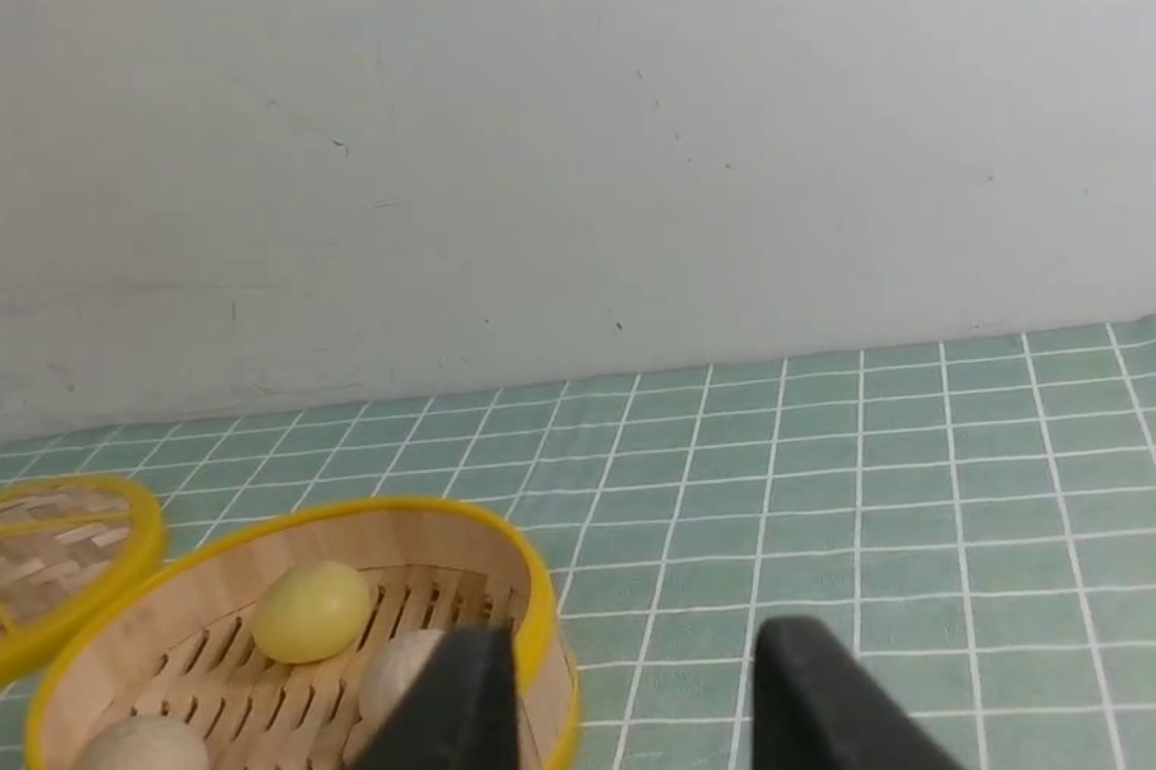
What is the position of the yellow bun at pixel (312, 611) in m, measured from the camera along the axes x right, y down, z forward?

(-0.117, 0.108, 0.612)

